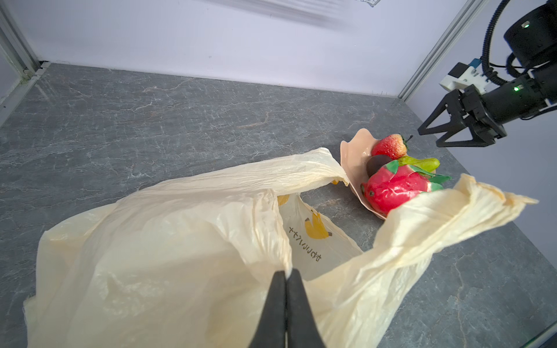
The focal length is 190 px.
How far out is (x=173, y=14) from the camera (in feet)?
1.542

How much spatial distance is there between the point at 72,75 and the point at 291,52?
54.6cm

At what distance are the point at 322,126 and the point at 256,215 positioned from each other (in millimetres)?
501

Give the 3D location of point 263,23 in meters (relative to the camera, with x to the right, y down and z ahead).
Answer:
(-0.048, -0.376, 0.532)

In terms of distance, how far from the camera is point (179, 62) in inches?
21.26

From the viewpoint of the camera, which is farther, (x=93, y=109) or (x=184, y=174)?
(x=93, y=109)

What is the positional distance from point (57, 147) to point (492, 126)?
746mm

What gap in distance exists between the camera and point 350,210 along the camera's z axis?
0.415 m

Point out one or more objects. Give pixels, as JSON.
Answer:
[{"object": "plastic bag", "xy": [180, 241]}]

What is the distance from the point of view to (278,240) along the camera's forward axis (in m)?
0.094

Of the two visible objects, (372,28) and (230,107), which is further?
(372,28)

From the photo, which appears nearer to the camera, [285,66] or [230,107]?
[230,107]

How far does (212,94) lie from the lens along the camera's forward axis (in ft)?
1.728

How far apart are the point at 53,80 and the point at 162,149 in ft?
0.966

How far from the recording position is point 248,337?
102 millimetres

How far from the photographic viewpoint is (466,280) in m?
0.388

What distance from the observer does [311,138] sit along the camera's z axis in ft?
1.716

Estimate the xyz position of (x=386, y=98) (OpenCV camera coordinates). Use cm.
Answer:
(41.7, -27.2, 77.8)
